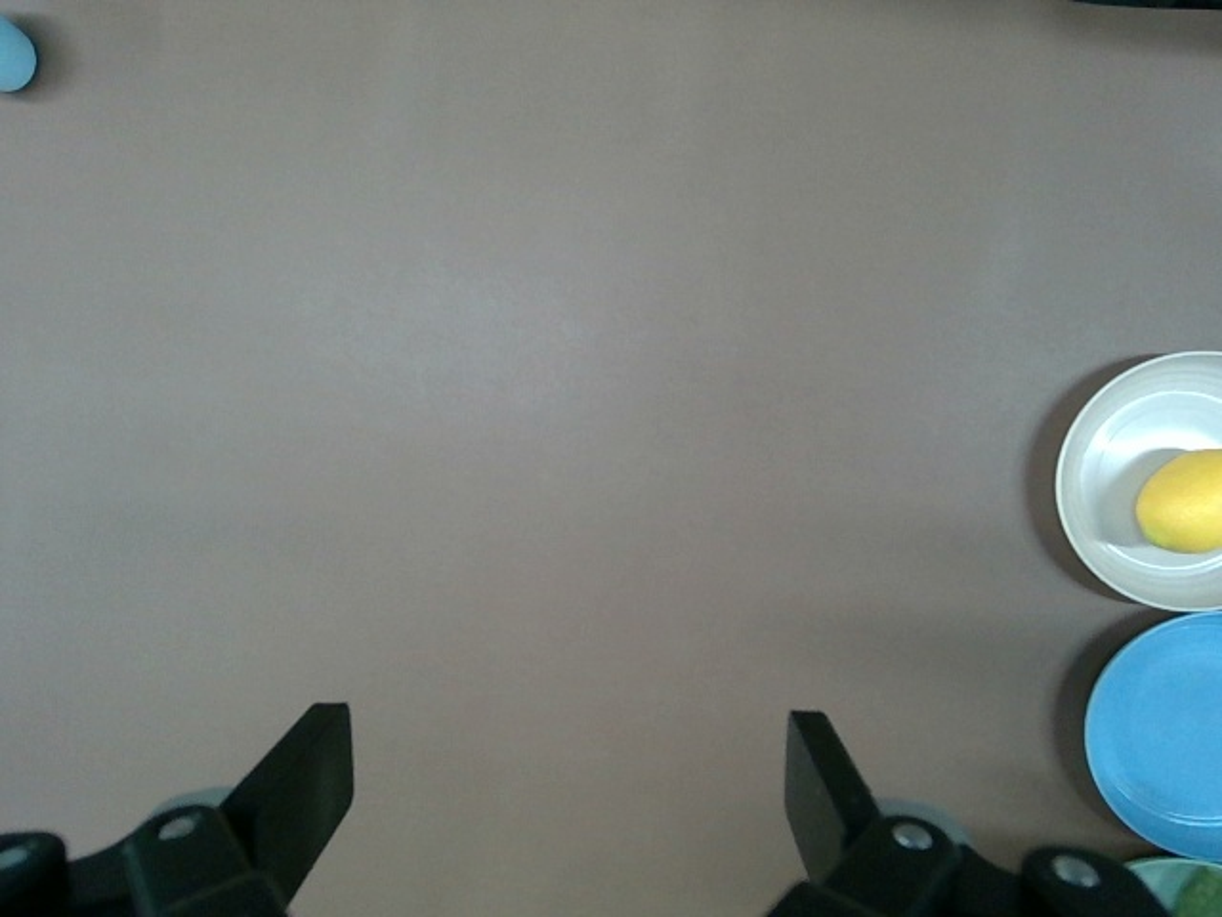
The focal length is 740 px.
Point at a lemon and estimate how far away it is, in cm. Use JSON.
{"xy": [1180, 495], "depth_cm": 51.5}
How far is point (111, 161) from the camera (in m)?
0.657
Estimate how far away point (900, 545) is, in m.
0.603
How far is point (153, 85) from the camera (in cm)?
64.8
